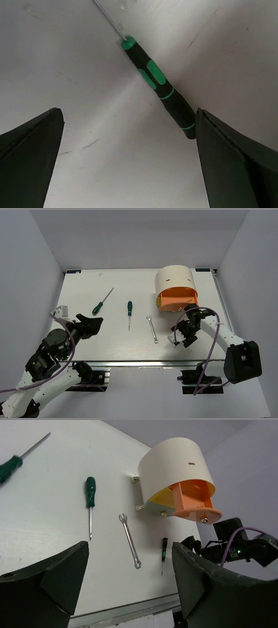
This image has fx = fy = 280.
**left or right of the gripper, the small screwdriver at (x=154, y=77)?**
Right

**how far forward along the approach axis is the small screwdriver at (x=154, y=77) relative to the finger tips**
41 mm

